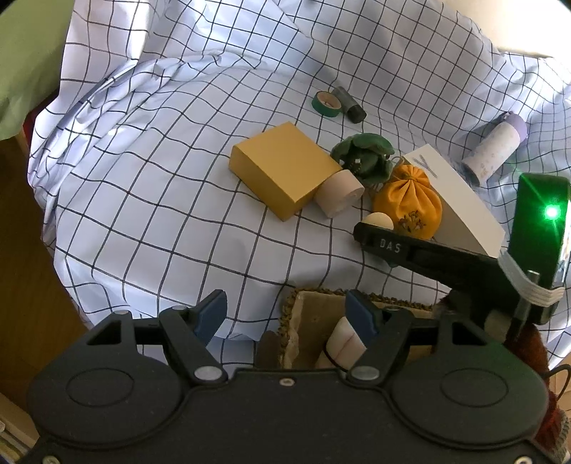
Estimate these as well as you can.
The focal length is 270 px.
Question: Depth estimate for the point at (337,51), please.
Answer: Roughly 15.1 inches from the viewpoint.

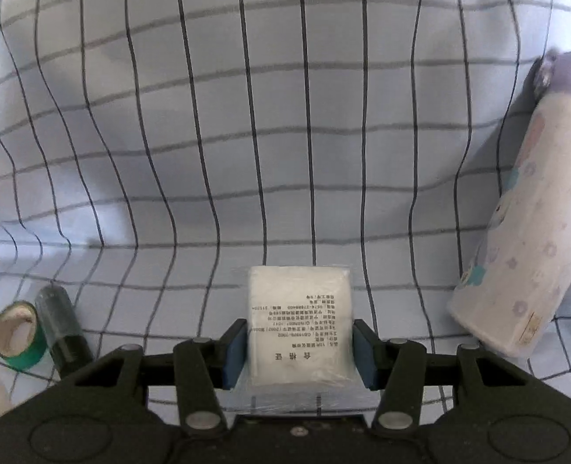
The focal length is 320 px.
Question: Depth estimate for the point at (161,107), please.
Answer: Roughly 6.0 inches from the viewpoint.

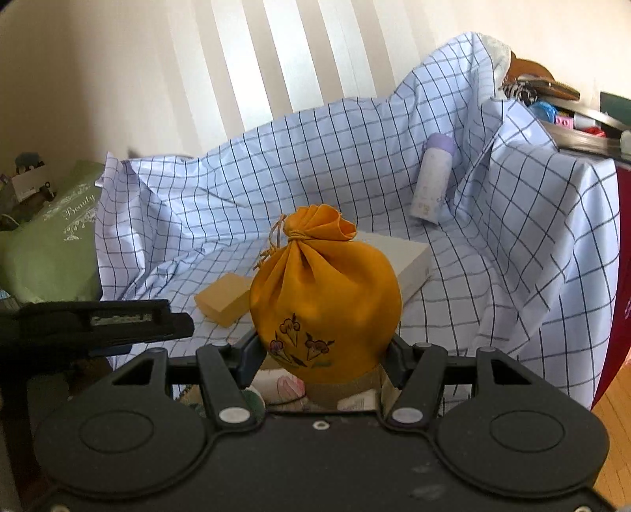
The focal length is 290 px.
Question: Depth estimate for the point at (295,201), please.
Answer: Roughly 26.2 inches from the viewpoint.

